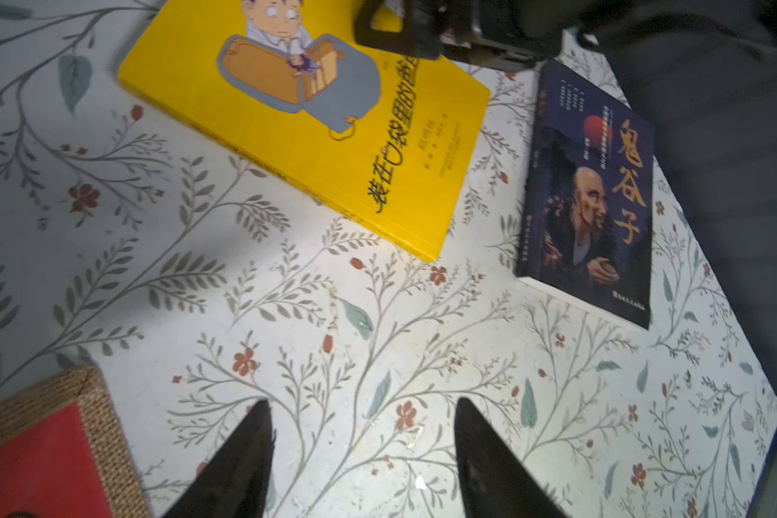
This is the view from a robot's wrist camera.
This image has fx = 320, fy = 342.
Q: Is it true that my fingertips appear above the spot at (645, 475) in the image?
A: yes
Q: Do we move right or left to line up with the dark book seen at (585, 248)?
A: right
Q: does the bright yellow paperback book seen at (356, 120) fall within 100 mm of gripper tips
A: no
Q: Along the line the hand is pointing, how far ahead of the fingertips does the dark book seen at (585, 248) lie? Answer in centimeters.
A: 17.6
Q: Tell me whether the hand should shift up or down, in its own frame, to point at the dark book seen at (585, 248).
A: down
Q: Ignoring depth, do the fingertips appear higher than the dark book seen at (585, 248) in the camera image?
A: no
